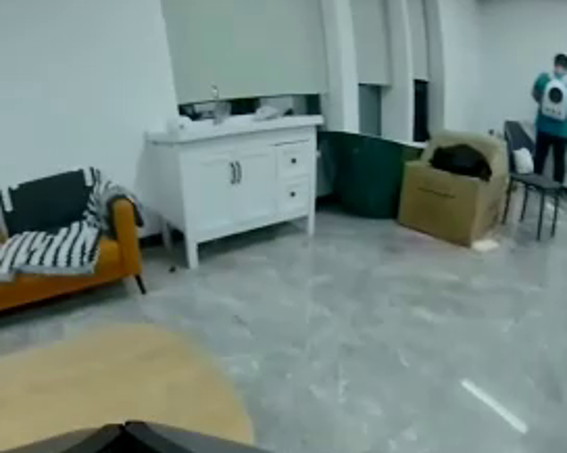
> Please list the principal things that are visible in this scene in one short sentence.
The scene contains a sofa with a striped cloth, a cabinet, a cardboard box, a dark green object, a chair, a wooden surface and a person.
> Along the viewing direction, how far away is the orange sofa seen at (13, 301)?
around 1.03 m
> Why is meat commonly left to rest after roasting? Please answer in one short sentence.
Resting helps the meat to retain its juices when it is carved.
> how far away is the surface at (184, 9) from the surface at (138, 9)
around 0.39 m
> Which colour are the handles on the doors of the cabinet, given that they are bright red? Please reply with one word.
Dark
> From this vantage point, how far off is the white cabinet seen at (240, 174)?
around 1.93 m
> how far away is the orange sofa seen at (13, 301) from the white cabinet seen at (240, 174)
around 1.45 m
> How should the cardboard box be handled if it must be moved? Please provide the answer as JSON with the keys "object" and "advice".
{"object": "cardboard box", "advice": "Support it from beneath with both sides held, and keep it upright so that the dark item on top does not fall."}
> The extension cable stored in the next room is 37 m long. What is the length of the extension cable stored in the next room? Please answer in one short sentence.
The extension cable is 37 m long.
